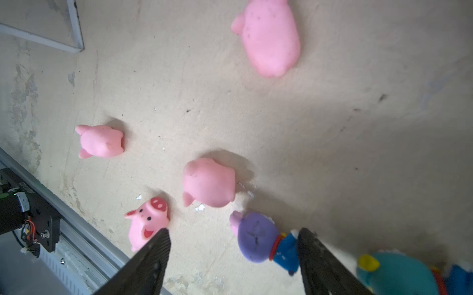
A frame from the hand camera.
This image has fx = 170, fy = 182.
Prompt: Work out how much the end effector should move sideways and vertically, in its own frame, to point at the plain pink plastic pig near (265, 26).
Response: It's 18 millimeters right and 101 millimeters up.

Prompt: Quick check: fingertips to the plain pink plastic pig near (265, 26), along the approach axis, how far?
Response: Estimated 44 millimeters.

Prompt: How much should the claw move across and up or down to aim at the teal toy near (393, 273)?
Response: Jog 80 millimeters right and 3 millimeters down.

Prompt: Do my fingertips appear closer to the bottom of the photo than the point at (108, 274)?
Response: No.

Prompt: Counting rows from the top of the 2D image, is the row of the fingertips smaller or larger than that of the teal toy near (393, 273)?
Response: The row number is smaller for the fingertips.

